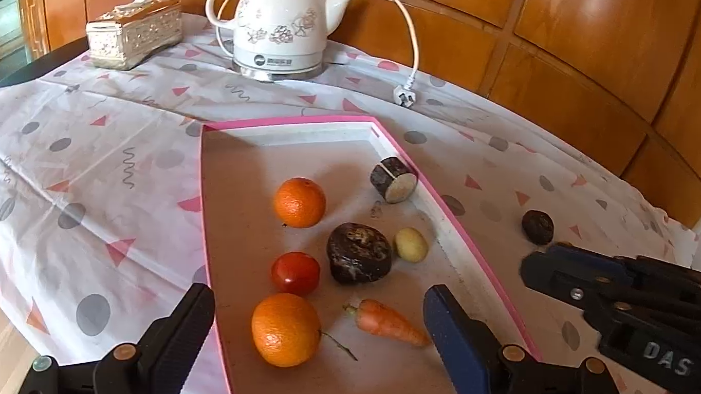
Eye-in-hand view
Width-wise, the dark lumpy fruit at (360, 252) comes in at 4.5 cm.
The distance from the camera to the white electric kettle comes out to 38.1 cm.
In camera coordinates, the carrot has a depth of 17.5 cm.
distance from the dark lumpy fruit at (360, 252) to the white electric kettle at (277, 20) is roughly 34.3 cm
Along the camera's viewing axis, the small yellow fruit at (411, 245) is 22.1 cm out.
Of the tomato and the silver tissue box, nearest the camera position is the tomato.
